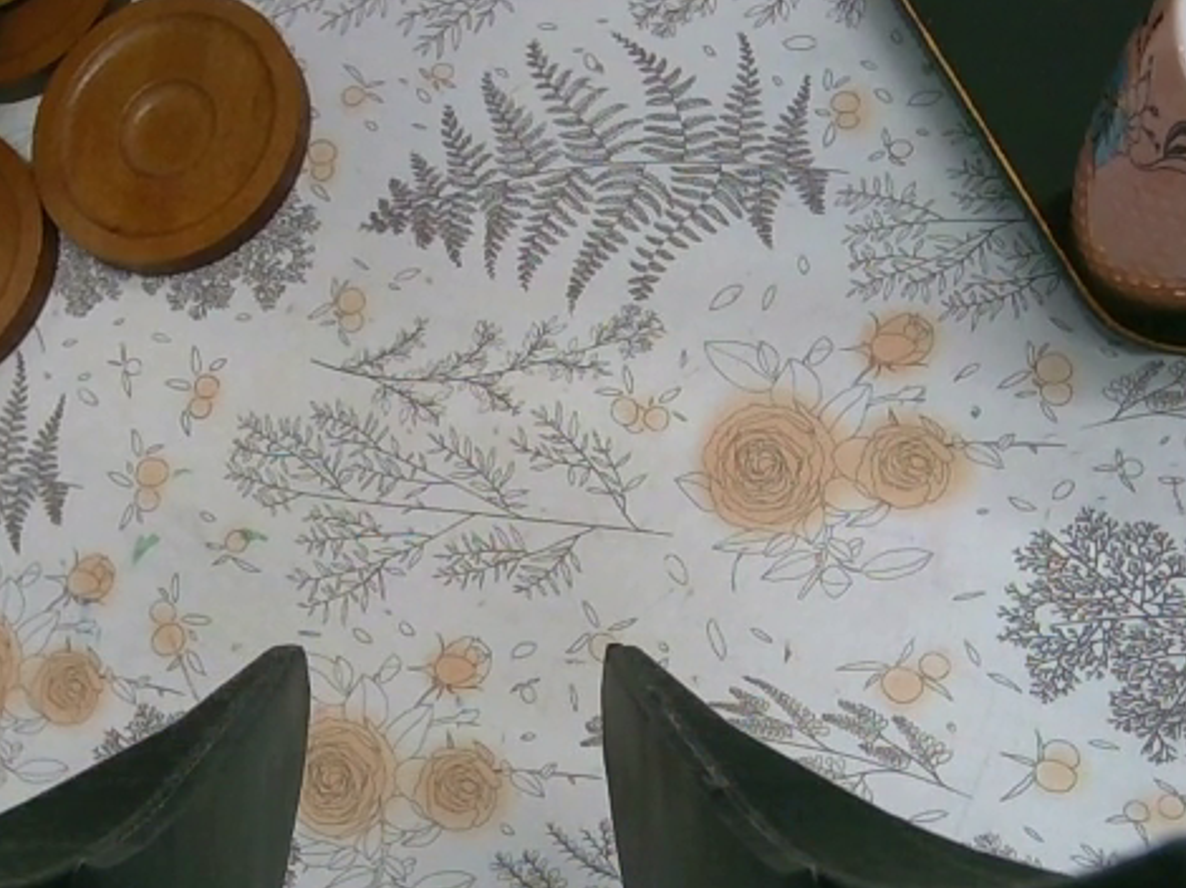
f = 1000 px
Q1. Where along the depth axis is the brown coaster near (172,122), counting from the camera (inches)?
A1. The brown coaster near (172,122) appears at a camera distance of 14.5 inches.

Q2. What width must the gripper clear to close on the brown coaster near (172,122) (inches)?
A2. The estimated width of the brown coaster near (172,122) is 4.2 inches.

